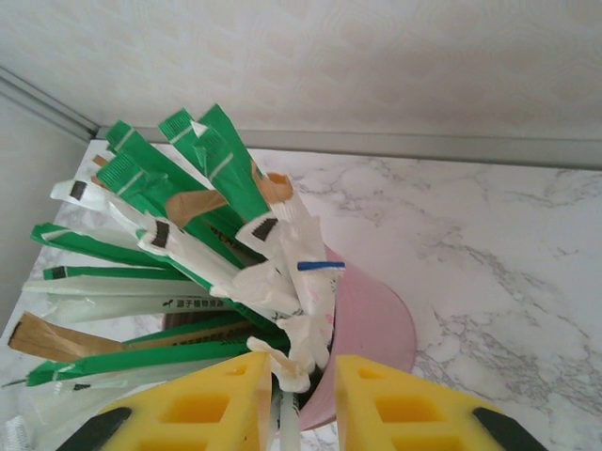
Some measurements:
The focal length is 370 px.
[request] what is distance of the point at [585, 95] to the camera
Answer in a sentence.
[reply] Relative to the camera, the point at [585, 95] sits at a depth of 239 millimetres.
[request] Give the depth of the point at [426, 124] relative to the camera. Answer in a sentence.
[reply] Along the camera's viewing axis, the point at [426, 124] is 330 millimetres out.
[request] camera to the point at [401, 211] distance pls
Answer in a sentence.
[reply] The point at [401, 211] has a depth from the camera of 322 millimetres.
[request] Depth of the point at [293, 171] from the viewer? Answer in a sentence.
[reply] The point at [293, 171] is at a depth of 392 millimetres.
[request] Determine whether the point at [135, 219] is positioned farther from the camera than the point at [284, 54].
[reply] no
